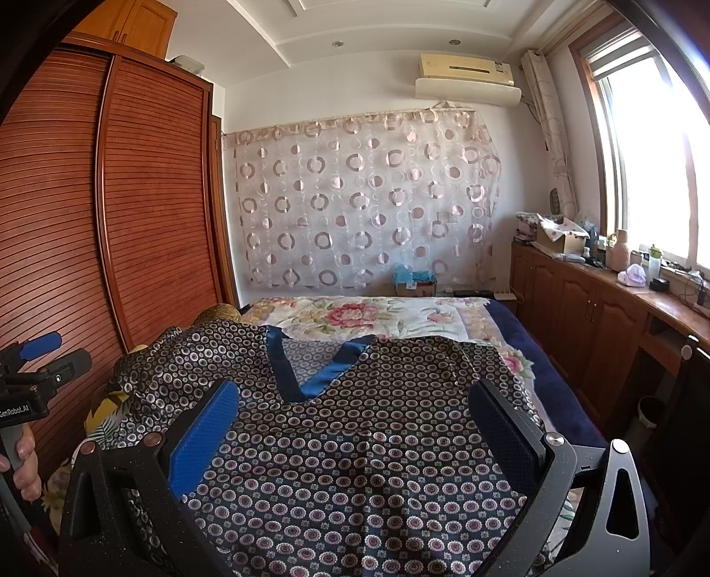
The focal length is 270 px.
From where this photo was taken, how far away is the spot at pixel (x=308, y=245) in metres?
It's about 2.27 meters away.

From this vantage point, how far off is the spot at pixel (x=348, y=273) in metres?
Close to 2.30 meters.

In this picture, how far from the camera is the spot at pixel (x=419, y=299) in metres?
It's roughly 1.57 meters from the lens.

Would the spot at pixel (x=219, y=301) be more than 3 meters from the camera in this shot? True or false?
false

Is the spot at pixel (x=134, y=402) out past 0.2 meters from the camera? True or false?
true

